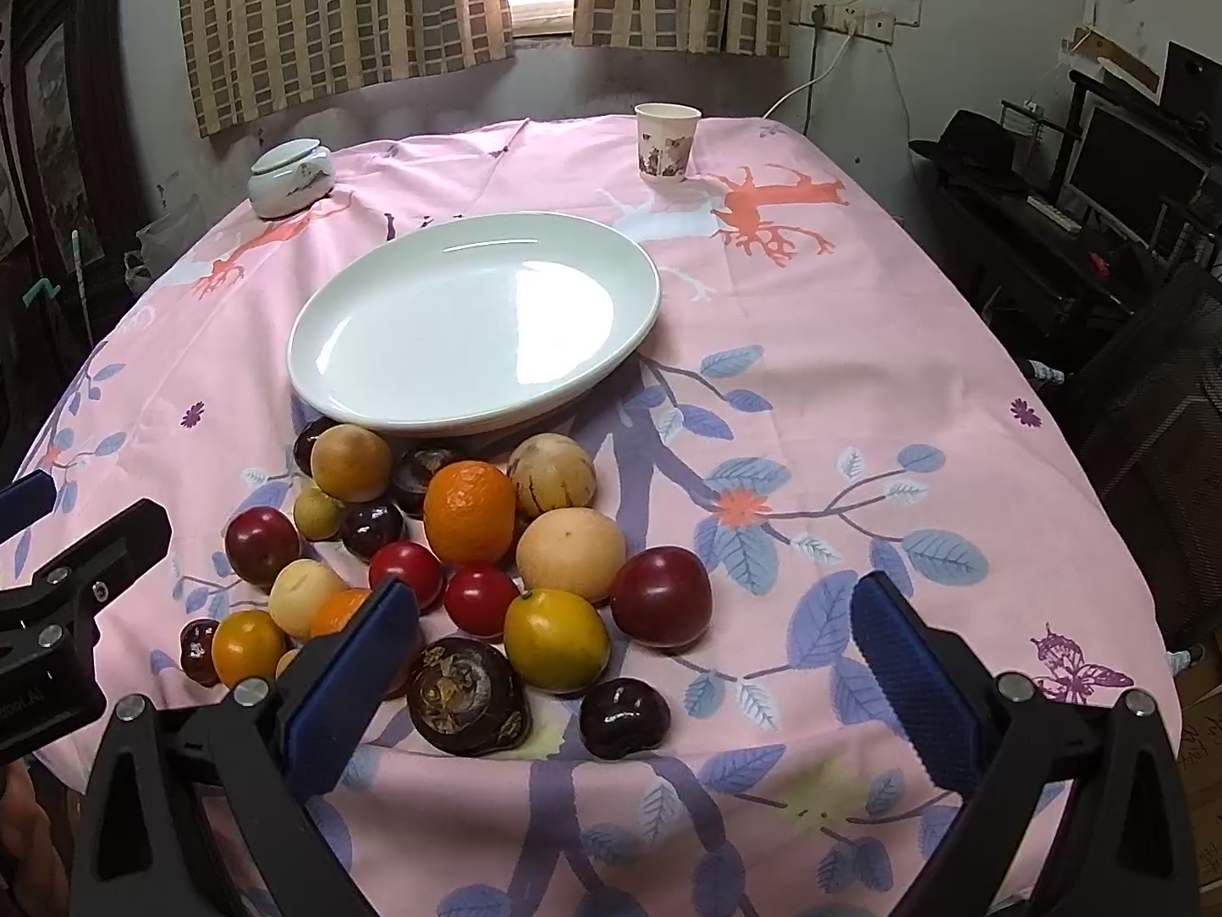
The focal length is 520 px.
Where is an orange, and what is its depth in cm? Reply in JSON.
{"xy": [471, 498], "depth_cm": 20.5}
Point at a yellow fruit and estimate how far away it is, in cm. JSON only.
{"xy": [556, 639], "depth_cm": 17.1}
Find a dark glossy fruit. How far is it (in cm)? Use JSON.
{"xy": [622, 715], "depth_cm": 16.3}
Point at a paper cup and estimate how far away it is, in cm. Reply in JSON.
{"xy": [668, 127], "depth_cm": 48.4}
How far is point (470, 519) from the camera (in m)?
0.20
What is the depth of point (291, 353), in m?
0.28
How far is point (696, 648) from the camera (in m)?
0.20
